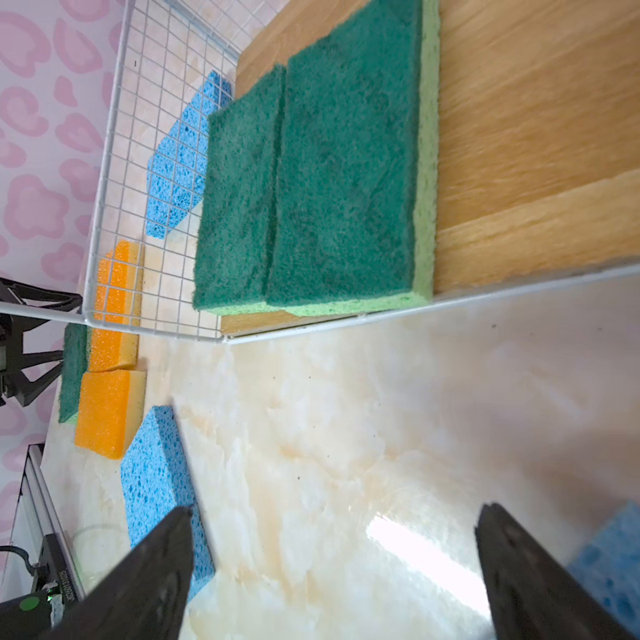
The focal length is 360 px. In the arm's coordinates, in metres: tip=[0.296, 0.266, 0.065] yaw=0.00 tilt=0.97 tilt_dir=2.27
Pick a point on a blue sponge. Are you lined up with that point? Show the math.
Blue sponge: at (156, 474)
Where the gripper would land if lowered straight down: (431, 489)
Error right in the picture ≈ -0.203 m
Error up in the picture ≈ -0.014 m (measured parallel to the ground, though from here the point appears above the landing spot)
Picture right, in the arm's axes = (cos(yaw), sin(yaw)) = (cos(0.00), sin(0.00)) = (1.000, 0.000)
Picture up, in the arm's axes = (-sin(yaw), cos(yaw)) = (0.000, 1.000)
Move = error right × picture right + error up × picture up = -0.203 × (1.000, 0.000) + (-0.014) × (0.000, 1.000) = (-0.203, -0.014) m
Goal = tip + move = (0.296, 0.266) + (-0.203, -0.014) = (0.093, 0.252) m
Distance to move = √((-0.203)² + (-0.014)²) = 0.203 m
Lined up (within 0.02 m)? 0.203 ≥ 0.02, so no
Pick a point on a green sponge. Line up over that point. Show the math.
Green sponge: at (359, 148)
Where the gripper would land if lowered straight down: (431, 489)
Error right in the picture ≈ -0.003 m
Error up in the picture ≈ 0.119 m
Picture right, in the arm's axes = (cos(yaw), sin(yaw)) = (cos(0.00), sin(0.00)) = (1.000, 0.000)
Picture up, in the arm's axes = (-sin(yaw), cos(yaw)) = (0.000, 1.000)
Move = error right × picture right + error up × picture up = -0.003 × (1.000, 0.000) + 0.119 × (0.000, 1.000) = (-0.003, 0.119) m
Goal = tip + move = (0.296, 0.266) + (-0.003, 0.119) = (0.293, 0.385) m
Distance to move = √((-0.003)² + 0.119²) = 0.119 m
Lined up before moving (within 0.02 m)? 0.119 ≥ 0.02, so no
